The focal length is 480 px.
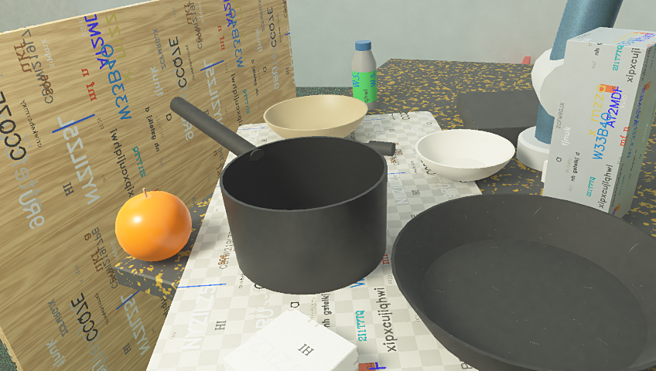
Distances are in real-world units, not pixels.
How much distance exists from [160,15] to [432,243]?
0.723m

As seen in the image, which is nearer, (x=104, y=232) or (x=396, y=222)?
(x=396, y=222)

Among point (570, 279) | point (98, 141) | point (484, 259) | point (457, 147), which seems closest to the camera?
point (570, 279)

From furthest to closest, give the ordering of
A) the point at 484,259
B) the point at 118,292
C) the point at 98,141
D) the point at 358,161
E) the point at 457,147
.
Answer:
1. the point at 118,292
2. the point at 98,141
3. the point at 457,147
4. the point at 358,161
5. the point at 484,259

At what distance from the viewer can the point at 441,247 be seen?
49.9 centimetres

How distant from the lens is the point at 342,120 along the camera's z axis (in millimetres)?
841

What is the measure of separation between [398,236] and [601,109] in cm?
23.4

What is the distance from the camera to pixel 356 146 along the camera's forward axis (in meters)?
0.545

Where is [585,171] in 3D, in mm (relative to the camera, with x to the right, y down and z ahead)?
(270, -14, 506)

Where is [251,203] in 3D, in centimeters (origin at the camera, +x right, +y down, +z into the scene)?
(-8.9, 2.1, 56.0)

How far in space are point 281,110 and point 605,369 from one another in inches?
24.50

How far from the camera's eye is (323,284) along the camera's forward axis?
1.510ft

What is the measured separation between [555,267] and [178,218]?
383 mm

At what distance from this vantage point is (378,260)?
0.495m

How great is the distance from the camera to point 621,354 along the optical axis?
0.373 metres

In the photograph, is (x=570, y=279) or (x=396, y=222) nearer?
(x=570, y=279)

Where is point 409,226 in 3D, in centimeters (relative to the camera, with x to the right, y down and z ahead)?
(8.0, 4.1, 47.8)

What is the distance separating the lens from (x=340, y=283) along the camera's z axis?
1.528 feet

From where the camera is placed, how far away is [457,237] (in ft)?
1.673

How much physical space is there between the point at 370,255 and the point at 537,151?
31.1cm

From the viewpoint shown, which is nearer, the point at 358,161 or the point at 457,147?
the point at 358,161

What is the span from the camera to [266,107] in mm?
1312

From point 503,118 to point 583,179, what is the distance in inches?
10.16
